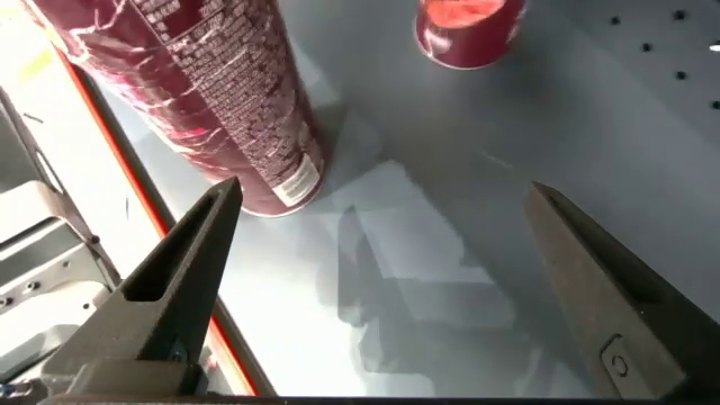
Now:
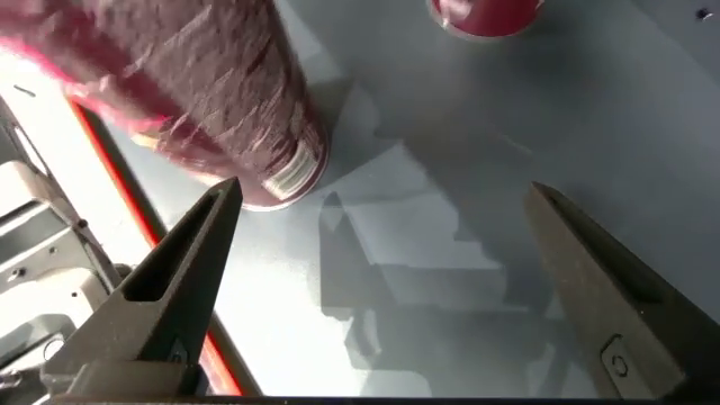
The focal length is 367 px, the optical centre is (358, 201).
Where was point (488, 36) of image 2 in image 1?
[468, 67]
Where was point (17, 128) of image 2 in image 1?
[38, 153]
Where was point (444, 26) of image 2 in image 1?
[430, 58]
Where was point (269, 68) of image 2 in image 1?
[284, 91]
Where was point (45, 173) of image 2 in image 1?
[61, 192]
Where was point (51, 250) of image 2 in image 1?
[64, 264]
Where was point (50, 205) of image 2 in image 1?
[66, 221]
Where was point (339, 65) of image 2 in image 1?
[337, 91]
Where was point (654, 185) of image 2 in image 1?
[616, 192]
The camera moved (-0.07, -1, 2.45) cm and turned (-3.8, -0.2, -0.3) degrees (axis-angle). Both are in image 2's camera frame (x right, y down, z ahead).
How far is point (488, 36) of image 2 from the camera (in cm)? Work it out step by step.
In image 1: (468, 67)
Lens distortion: small
Without the rotation = (468, 67) rotated by (3.8, 0.2, 0.3) degrees = (473, 39)
Parallax in x = 473 - 488 = -15 px
Pixels from centre = 473 - 358 = 115 px
Depth = (focal length * move right - pixels from centre * move ahead) / parallax = (367 * (-0.07) - 115 * 2.45) / (-15) = (-25.69 - 281.75) / (-15) = -307.44 / (-15) = 20.5 cm
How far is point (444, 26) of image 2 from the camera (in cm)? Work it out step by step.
In image 1: (430, 58)
Lens distortion: small
Without the rotation = (430, 58) rotated by (3.8, 0.2, 0.3) degrees = (434, 29)
Parallax in x = 434 - 444 = -10 px
Pixels from centre = 434 - 358 = 76 px
Depth = (focal length * move right - pixels from centre * move ahead) / parallax = (367 * (-0.07) - 76 * 2.45) / (-10) = (-25.69 - 186.2) / (-10) = -211.89 / (-10) = 21.2 cm
